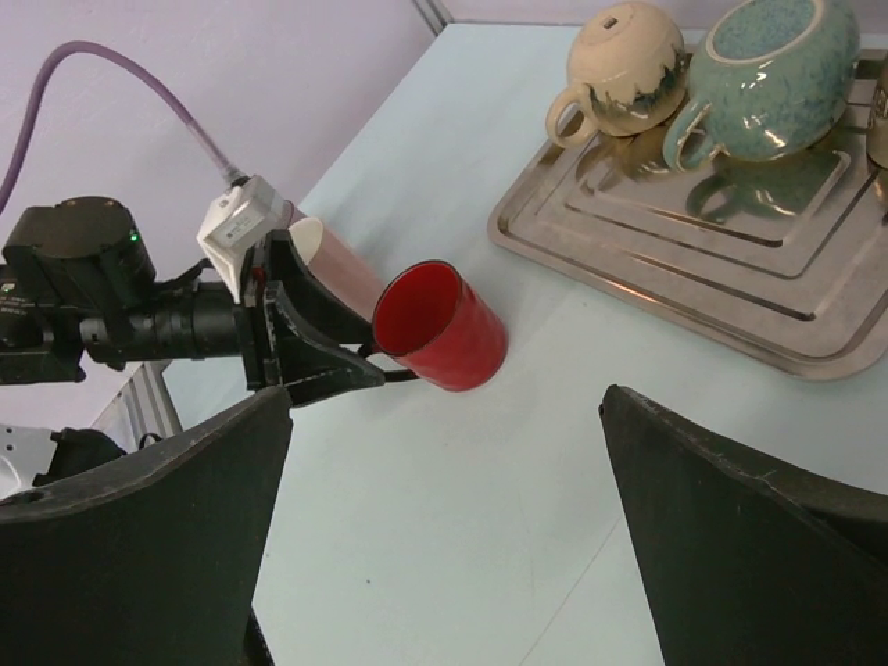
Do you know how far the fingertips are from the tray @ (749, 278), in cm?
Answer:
approx. 31.8 centimeters
